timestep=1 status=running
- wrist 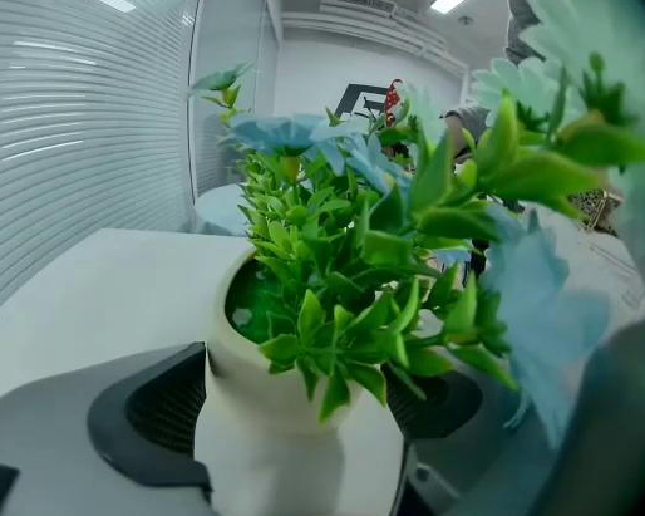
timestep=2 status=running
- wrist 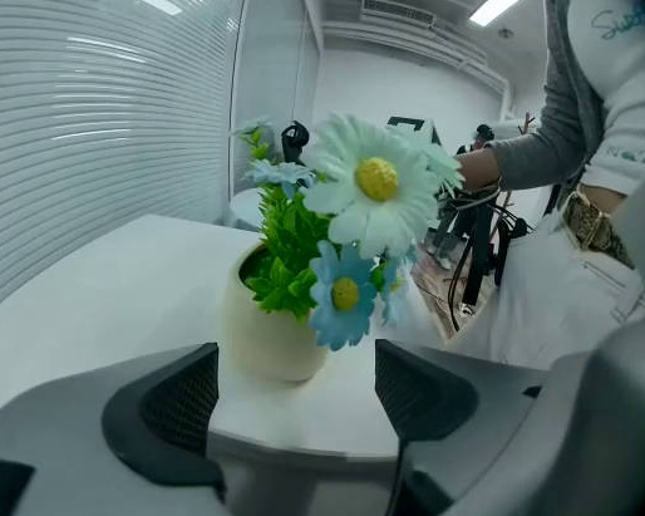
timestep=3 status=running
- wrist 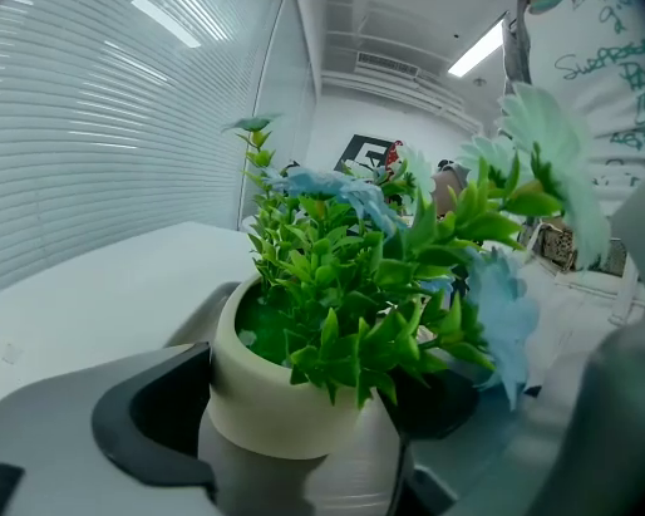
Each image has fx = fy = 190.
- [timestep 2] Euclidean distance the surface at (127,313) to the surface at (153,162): 504 millimeters
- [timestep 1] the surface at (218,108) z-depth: 770 millimeters
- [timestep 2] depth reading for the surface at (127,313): 142 millimeters
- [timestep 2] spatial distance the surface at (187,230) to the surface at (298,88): 1912 millimeters
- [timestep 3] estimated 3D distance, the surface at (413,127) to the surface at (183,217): 3784 millimeters
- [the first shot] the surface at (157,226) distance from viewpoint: 516 millimeters
